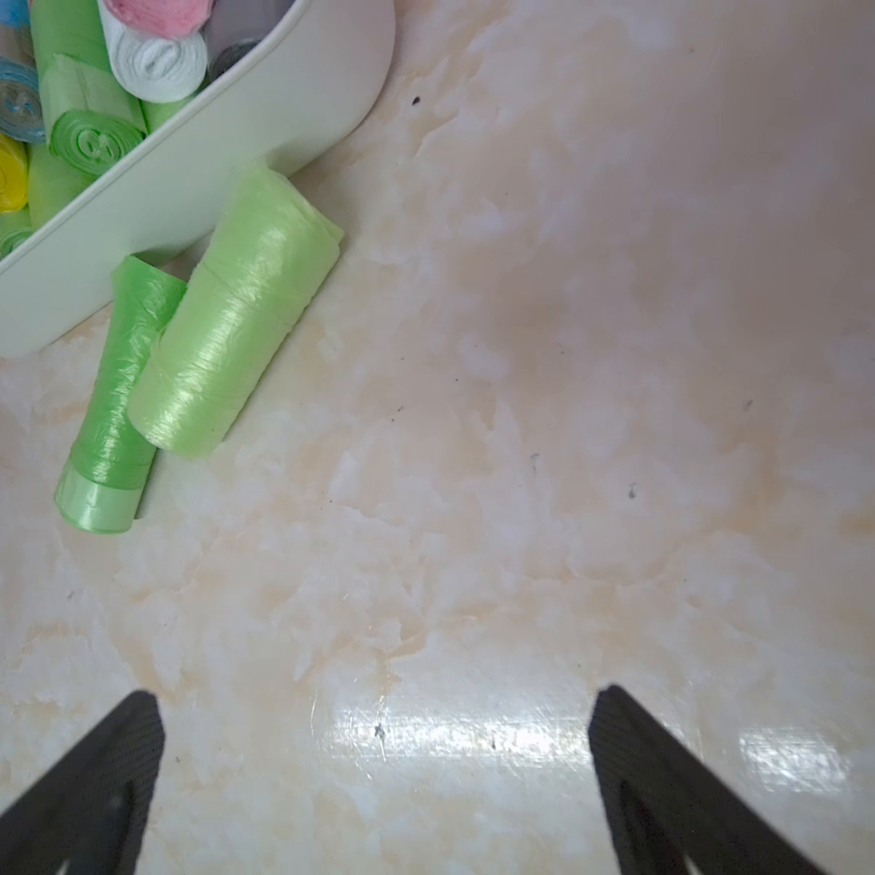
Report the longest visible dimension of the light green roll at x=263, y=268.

132 mm

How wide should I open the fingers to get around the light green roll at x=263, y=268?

49 mm

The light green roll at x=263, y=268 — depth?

225 mm

